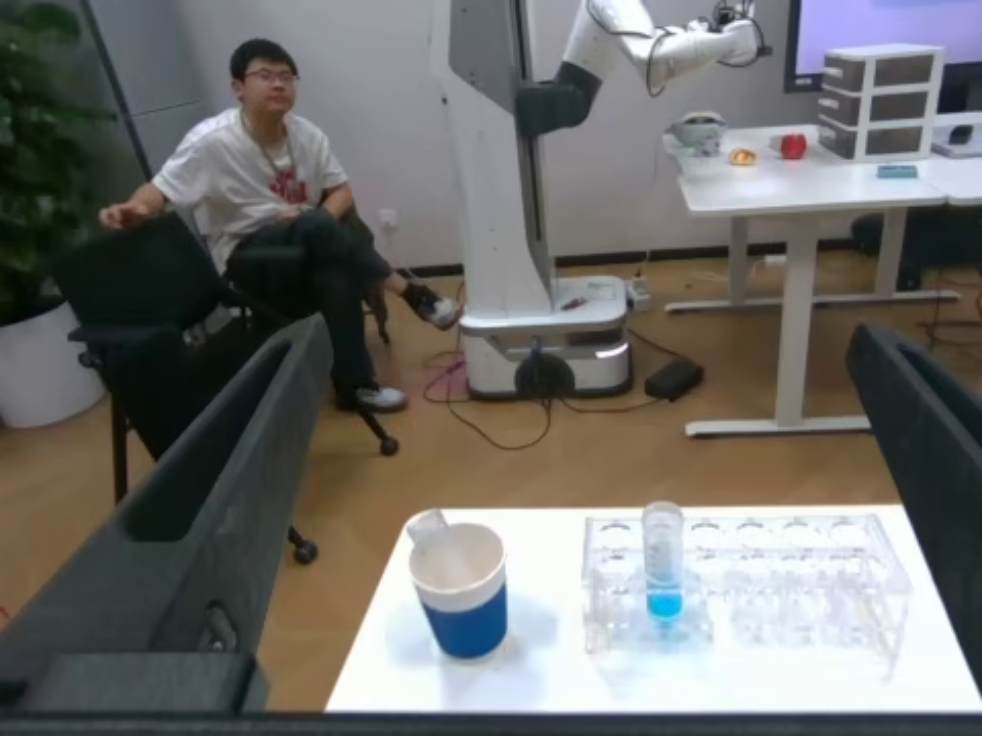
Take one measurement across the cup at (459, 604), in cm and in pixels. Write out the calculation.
Real span ≈ 10.2 cm
Endpoints: (455, 524), (462, 657)
Span in pixels = √((462 − 455)² + (657 − 524)²) = 133 px
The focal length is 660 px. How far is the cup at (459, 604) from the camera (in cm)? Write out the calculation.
Distance = focal length × real span / span in pixels = 660 × 10.2 / 133 = 50.6 cm
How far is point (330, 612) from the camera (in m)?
1.530
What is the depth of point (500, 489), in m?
1.876
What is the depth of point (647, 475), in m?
1.864
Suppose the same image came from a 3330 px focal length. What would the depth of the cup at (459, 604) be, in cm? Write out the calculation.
Distance = focal length × real span / span in pixels = 3330 × 10.2 / 133 = 255.4 cm
